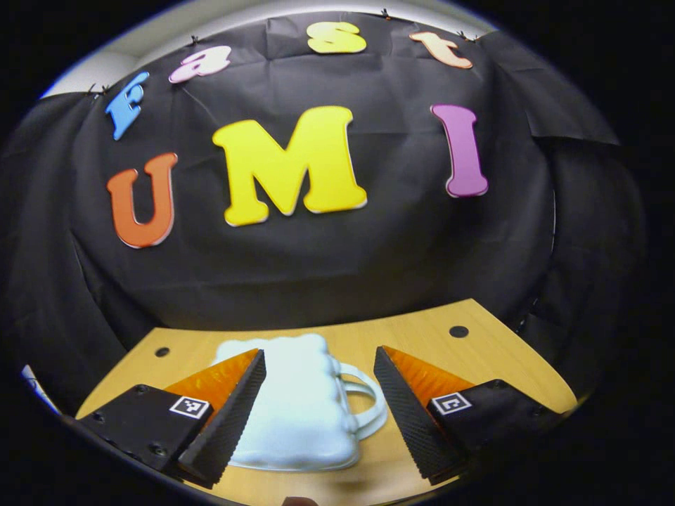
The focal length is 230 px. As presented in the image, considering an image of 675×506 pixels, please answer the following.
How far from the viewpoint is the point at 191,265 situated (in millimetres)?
496

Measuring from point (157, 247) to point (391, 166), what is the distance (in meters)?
0.657

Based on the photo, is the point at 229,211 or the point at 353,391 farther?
the point at 229,211

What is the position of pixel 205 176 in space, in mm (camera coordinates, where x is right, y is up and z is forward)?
(-315, 212, 442)

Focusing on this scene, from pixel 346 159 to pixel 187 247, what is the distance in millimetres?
463

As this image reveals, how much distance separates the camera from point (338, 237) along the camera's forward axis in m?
0.506

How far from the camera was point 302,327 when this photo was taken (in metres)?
0.585

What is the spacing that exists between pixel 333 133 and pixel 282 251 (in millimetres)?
334

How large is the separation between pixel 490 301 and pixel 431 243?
1.135ft

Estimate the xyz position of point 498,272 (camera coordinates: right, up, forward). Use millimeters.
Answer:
(505, -66, 561)

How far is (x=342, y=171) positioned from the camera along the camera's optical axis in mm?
464

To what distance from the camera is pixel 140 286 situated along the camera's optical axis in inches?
19.34

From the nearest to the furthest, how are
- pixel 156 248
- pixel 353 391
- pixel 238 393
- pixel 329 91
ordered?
pixel 238 393 < pixel 353 391 < pixel 329 91 < pixel 156 248

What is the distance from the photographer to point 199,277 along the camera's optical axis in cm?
50.7

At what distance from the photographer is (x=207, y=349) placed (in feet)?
1.568

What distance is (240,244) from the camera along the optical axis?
49.1cm

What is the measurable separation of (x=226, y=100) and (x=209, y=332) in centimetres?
75.0

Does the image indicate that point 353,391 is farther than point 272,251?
No

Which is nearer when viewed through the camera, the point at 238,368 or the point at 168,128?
the point at 238,368

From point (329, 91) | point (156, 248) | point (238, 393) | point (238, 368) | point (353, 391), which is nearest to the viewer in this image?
point (238, 393)

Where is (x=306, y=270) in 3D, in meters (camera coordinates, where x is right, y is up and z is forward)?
(-0.074, -0.048, 0.521)

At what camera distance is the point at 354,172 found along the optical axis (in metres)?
0.468

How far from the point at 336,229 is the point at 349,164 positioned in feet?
0.558
